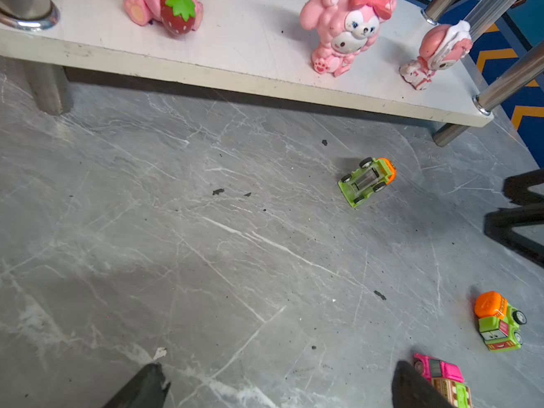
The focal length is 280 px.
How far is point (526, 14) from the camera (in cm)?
61.4
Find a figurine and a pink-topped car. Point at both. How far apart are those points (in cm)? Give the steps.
Figurine: pixel (445, 45), depth ≈ 25.9 cm
Pink-topped car: pixel (429, 366), depth ≈ 22.8 cm
Gap in the image plane ≈ 26.7 cm
Depth gap = 25.9 - 22.8 = 3.1 cm
Total distance = sqrt(gap in the image plane^2 + depth gap^2) = sqrt(26.7^2 + 3.1^2) = 26.9 cm
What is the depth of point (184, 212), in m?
0.211
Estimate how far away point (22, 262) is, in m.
0.160
